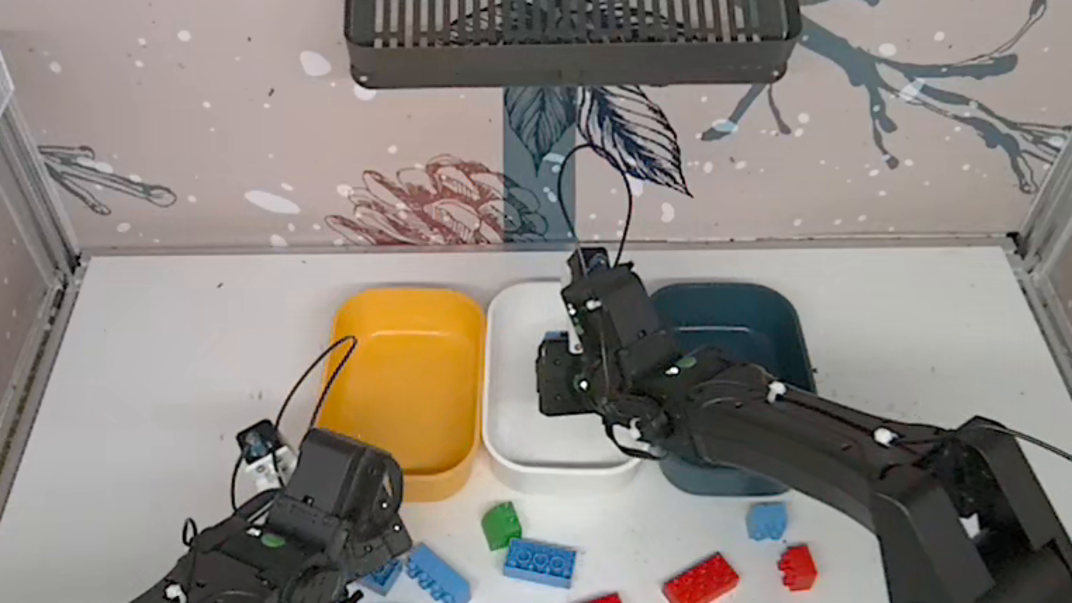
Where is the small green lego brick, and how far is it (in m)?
(501, 523), 0.974 m
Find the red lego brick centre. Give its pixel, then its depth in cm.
(796, 562), 94.0 cm
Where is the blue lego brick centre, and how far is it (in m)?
(528, 560), 0.949 m
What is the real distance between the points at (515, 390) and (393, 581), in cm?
25.4
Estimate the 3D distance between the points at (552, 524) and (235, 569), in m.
0.427
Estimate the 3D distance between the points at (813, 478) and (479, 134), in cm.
64.5
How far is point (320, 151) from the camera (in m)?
1.176
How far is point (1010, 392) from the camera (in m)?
1.102
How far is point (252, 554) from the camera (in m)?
0.636
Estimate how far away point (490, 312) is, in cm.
108.9
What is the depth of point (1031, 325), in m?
1.159
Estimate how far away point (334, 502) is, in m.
0.694
